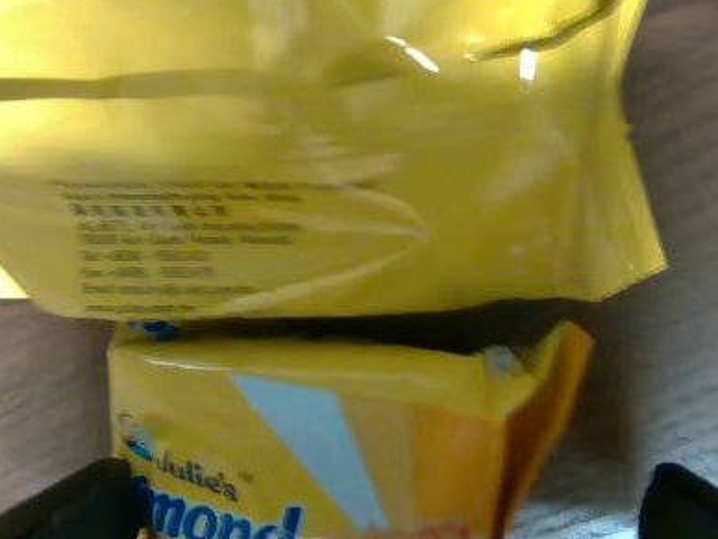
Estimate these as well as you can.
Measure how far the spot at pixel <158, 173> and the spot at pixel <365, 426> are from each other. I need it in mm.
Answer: About 41 mm.
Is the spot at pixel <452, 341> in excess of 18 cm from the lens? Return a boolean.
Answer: False
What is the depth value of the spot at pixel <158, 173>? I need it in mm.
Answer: About 71 mm.
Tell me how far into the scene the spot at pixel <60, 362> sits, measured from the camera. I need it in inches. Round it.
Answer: About 4 in.
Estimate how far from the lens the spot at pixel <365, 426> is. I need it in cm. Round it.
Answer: About 8 cm.
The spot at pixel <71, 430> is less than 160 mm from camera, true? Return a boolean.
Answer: True
